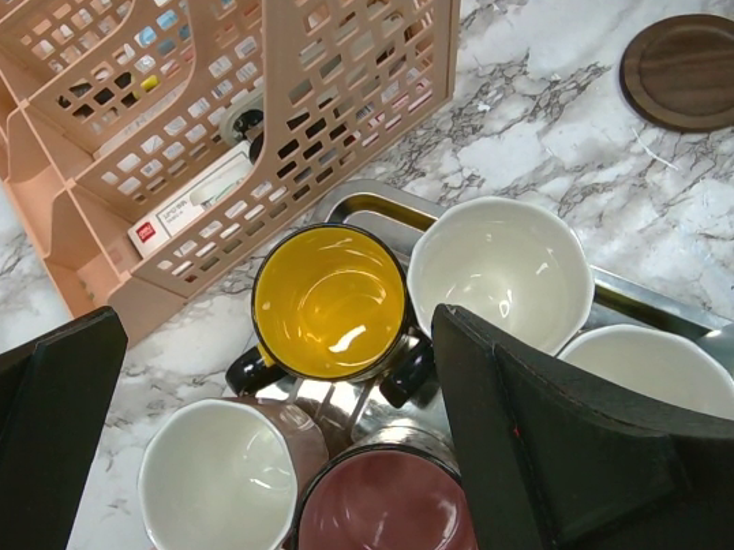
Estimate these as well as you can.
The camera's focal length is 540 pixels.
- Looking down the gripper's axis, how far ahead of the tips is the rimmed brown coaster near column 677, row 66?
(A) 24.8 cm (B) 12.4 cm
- A
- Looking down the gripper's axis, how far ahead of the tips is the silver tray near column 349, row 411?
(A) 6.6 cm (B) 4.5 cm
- A
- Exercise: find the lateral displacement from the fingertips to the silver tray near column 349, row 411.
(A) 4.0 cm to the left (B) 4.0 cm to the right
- B
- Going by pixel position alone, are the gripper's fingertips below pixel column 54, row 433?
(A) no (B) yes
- A
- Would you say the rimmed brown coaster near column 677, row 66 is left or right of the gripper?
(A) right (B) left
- A
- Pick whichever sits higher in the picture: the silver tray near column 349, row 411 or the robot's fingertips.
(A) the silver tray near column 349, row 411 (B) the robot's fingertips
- B
